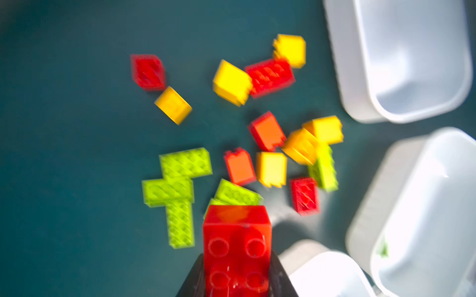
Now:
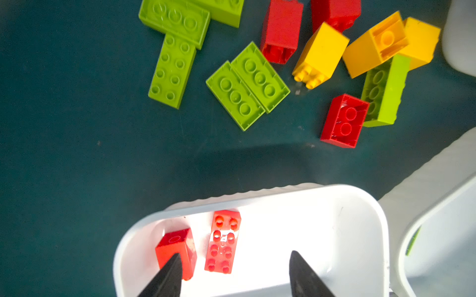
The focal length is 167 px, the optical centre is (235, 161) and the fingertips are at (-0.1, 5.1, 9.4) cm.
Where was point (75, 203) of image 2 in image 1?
out of view
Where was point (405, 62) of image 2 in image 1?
[325, 147]
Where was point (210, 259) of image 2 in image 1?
out of view
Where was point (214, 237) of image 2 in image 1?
out of view
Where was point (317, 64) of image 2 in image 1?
[272, 179]
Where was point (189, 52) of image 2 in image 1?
[186, 207]
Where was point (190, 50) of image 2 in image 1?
[186, 205]
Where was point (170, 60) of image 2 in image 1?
[175, 218]
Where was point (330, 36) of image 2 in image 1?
[272, 159]
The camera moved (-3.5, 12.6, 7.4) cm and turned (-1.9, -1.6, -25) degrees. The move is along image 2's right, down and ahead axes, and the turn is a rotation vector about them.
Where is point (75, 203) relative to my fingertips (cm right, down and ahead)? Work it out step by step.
Same point in image 1: out of view, so can't triangulate
Estimated depth ~ 19.5 cm
Right of the camera ~ -18.6 cm
Down from the camera ~ 4.4 cm
Offset = (right, down, depth) - fingertips = (-18.6, 4.4, 19.5) - (-0.1, 5.1, 9.4) = (-18.5, -0.7, 10.1) cm
If I closed now, would that point be between the fingertips? no
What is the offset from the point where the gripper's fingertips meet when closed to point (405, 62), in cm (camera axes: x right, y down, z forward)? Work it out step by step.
Same point in image 1: (325, 147)
Lens distortion: small
Corrected for the turn = (325, 147) rotated by (1.9, 1.6, 25) degrees = (330, 182)
Disparity in y = 182 - 62 = 120 px
Pixels from centre = 182 - 161 = 21 px
Depth = (focal length * move down - pixels from centre * move ahead) / disparity = (167 * 12.6 - 21 * 7.4) / 120 = (2104.2 - 155.4) / 120 = 1948.8 / 120 = 16.2 cm
Right of the camera ~ 16.5 cm
Down from the camera ~ -9.1 cm
Offset = (right, down, depth) - fingertips = (16.5, -9.1, 16.2) - (-0.1, 5.1, 9.4) = (16.6, -14.2, 6.8) cm
If I closed now, would that point be between the fingertips? no
